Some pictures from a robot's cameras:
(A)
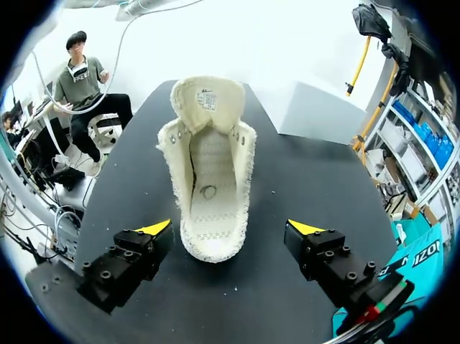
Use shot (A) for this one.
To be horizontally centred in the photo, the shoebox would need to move left.
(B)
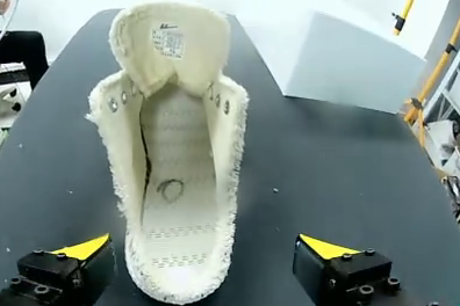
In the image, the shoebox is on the right.
